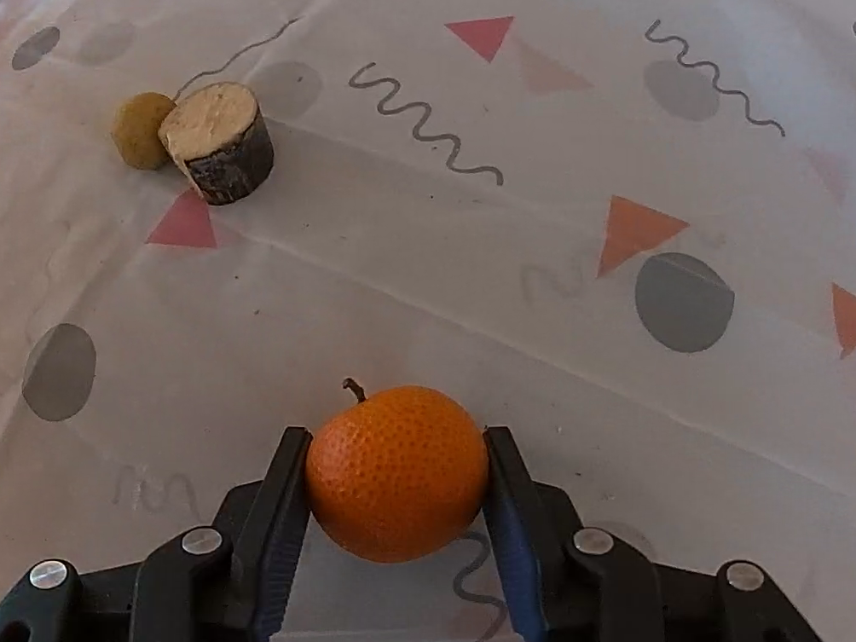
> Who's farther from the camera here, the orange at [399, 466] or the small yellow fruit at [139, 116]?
The small yellow fruit.
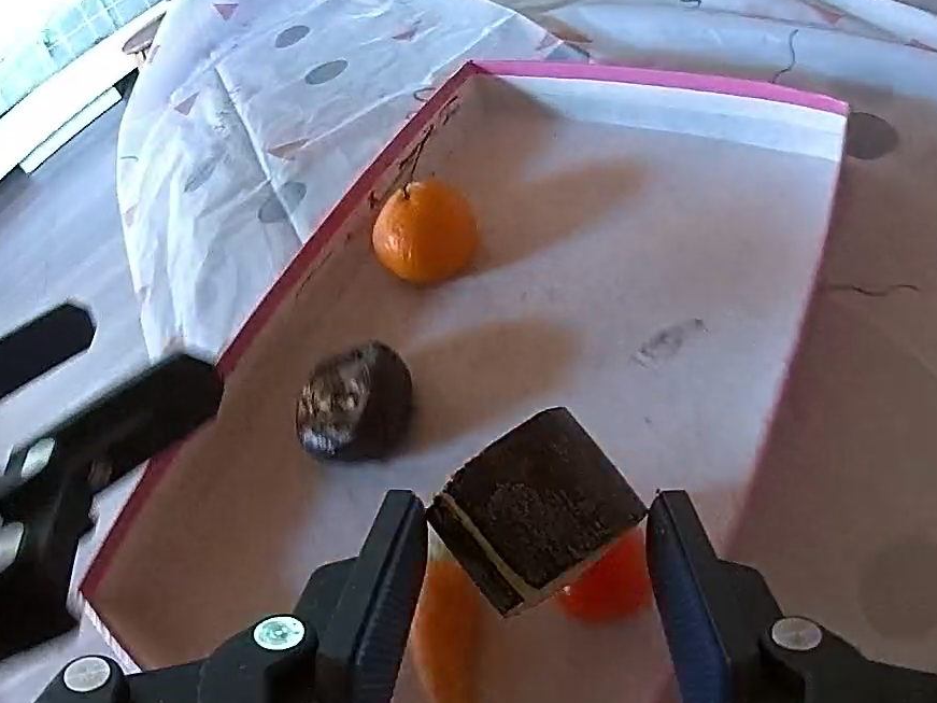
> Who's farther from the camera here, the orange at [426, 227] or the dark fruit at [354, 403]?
The orange.
